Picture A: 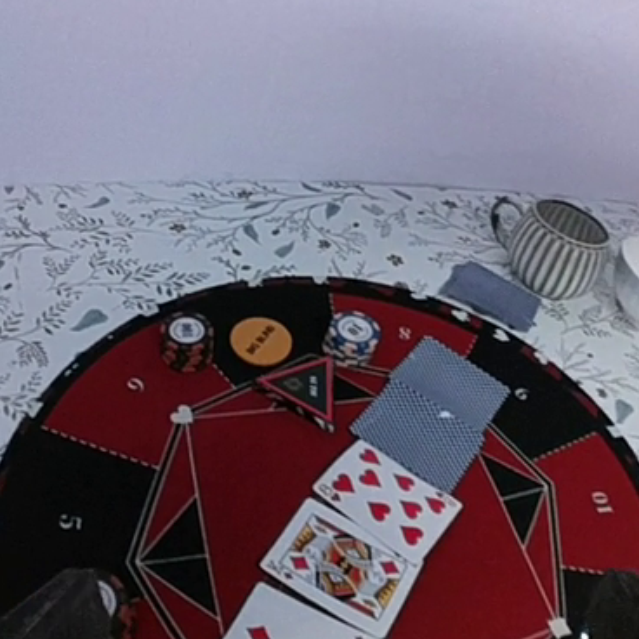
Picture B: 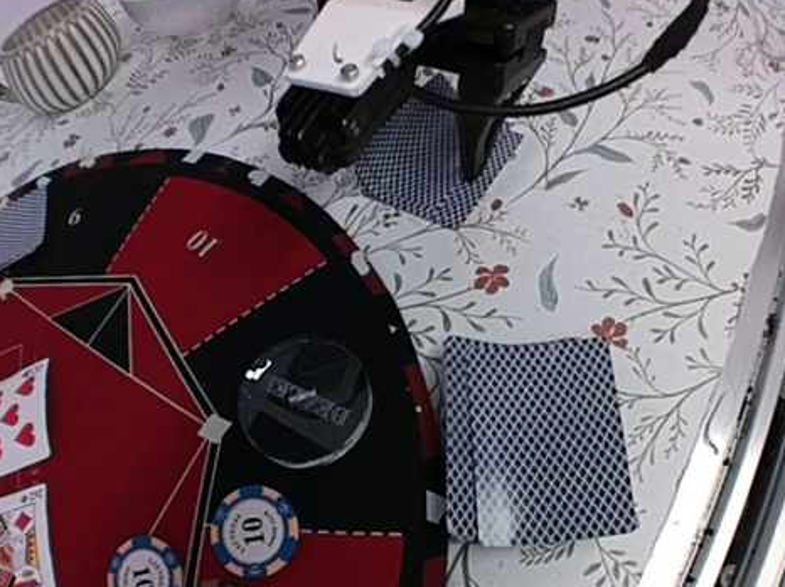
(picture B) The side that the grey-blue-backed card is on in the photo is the right.
